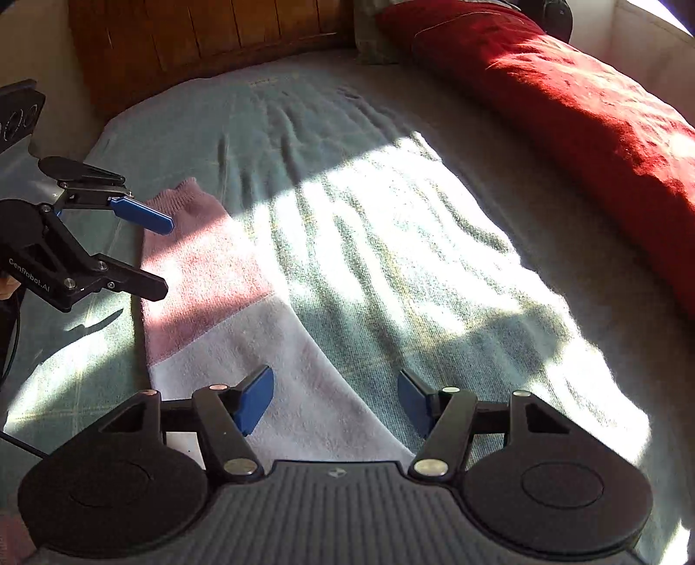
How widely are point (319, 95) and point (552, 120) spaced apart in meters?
0.41

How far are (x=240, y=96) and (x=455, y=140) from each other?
44.5cm

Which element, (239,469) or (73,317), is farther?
(73,317)

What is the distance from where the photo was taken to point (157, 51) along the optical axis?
2.063ft

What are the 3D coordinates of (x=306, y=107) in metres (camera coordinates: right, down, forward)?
(-0.050, -0.327, 0.484)

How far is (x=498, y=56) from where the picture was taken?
0.39 meters

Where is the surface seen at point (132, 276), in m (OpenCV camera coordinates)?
(-0.126, -0.014, 0.172)

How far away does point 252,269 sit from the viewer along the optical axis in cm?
28.0

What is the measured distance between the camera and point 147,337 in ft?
0.79

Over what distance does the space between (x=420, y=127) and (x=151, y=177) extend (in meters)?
0.40

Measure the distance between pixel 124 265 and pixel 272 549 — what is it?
188mm

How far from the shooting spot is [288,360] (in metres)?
0.23

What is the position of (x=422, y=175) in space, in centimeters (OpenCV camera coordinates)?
(10.1, -14.4, 35.0)

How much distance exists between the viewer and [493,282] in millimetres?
264

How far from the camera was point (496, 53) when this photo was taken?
1.296ft

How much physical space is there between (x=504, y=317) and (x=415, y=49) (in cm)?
66.4

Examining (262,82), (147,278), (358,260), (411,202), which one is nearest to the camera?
(147,278)

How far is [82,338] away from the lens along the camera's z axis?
24.8 centimetres

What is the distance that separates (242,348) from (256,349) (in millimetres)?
11

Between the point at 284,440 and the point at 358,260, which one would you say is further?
the point at 358,260

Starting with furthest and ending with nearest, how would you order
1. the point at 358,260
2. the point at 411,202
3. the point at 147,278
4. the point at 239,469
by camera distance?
the point at 411,202, the point at 358,260, the point at 147,278, the point at 239,469

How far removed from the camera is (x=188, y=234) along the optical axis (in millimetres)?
309

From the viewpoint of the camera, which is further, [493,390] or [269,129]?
[269,129]
